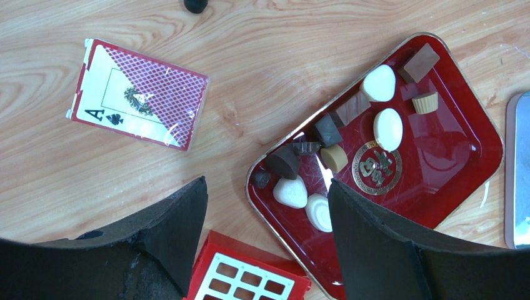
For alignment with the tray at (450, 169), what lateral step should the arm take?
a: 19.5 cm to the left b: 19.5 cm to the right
b

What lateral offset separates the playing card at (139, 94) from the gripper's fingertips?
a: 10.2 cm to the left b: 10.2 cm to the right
a

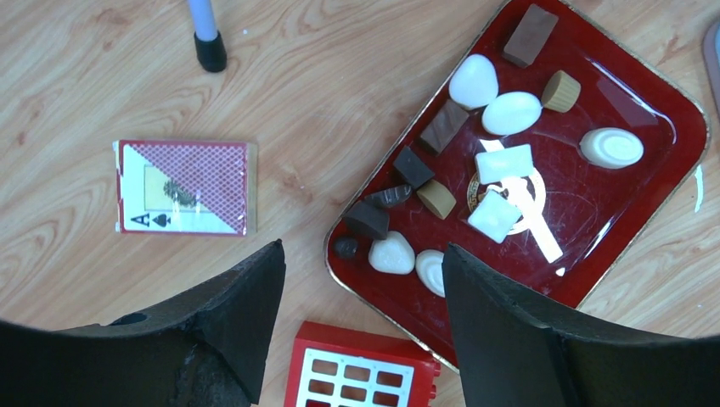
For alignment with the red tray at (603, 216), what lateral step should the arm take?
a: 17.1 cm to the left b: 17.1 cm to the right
b

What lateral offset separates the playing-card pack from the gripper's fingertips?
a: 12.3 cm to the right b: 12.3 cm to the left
b

